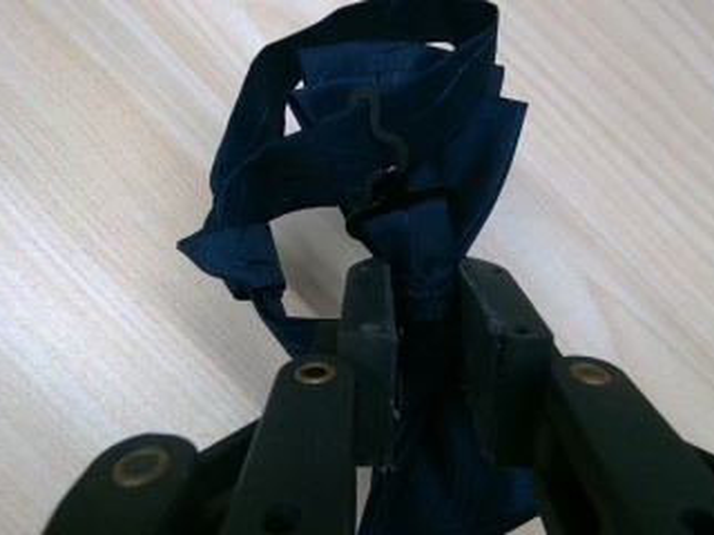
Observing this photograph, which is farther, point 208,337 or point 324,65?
point 208,337

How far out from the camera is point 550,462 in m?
0.068

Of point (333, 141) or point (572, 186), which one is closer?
point (333, 141)

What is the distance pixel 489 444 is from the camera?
76 millimetres

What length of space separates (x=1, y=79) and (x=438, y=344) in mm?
164

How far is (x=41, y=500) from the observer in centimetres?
14.2

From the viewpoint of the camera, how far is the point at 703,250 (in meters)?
0.181

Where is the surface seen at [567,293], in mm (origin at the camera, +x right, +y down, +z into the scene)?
(77, 9, 172)

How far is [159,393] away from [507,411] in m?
0.113

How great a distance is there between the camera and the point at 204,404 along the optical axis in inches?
5.94

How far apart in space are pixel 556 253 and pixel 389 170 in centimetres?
10.3

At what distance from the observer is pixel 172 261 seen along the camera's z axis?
0.514 ft

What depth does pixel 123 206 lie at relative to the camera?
0.158 metres

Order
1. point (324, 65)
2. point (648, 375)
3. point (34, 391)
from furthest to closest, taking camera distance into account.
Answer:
1. point (648, 375)
2. point (34, 391)
3. point (324, 65)

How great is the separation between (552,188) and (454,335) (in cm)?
10.5

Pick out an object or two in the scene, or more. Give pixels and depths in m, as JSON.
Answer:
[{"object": "bench", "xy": [52, 168], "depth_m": 0.158}, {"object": "dark blue strap", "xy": [378, 146], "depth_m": 0.096}]

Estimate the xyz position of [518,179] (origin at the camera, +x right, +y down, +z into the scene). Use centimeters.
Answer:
(6.0, -3.3, 17.6)

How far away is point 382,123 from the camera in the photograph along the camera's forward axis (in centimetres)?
9.4
